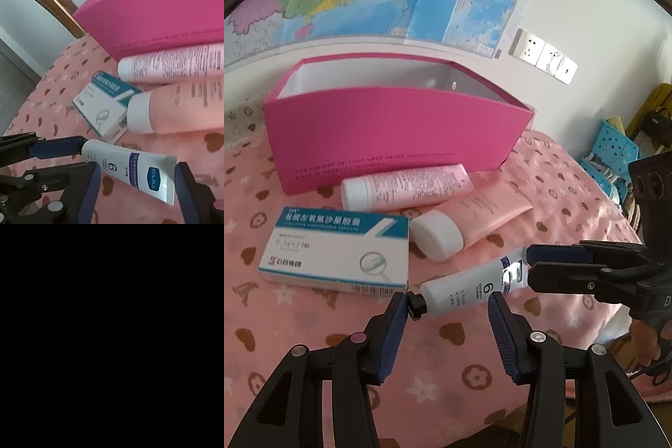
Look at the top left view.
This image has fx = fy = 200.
Depth estimate for the open magenta box seen at (209, 2), please. I need it in centimeters. 14.8
Give me the depth of the spot at pixel (57, 77). I need it in centimeters. 46.8
What is the range offset of the wooden post seen at (61, 5) behind the pale pink tube seen at (182, 62), in centimeters? 31.7
How far does the camera sit from the blue-and-white medicine box seen at (104, 104), in centimeters? 23.5
